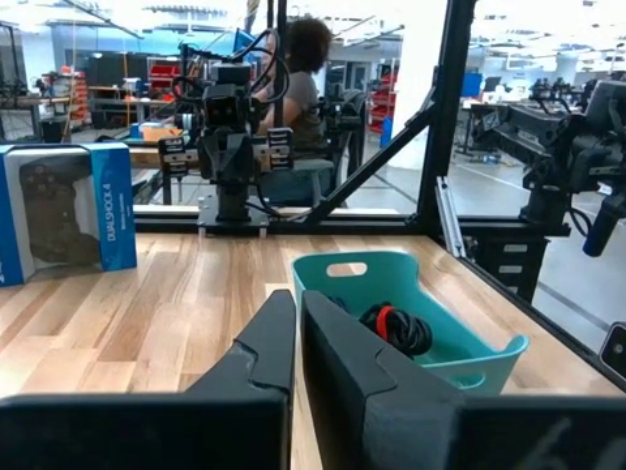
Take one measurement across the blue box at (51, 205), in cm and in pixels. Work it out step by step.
Actual size ≈ 16.4 cm
Opposite edges: (47, 145), (56, 271)
Apparent size = √((56 - 47)² + (271 - 145)²) = 126 px
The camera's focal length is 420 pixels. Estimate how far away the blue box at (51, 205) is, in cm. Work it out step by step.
Depth = focal length × actual size / apparent size = 420 × 16.4 / 126 = 54.7 cm
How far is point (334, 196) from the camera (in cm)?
72.8
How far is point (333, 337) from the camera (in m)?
0.079
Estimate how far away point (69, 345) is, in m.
0.413
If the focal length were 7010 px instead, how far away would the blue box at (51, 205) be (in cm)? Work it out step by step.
Depth = focal length × actual size / apparent size = 7010 × 16.4 / 126 = 912.4 cm
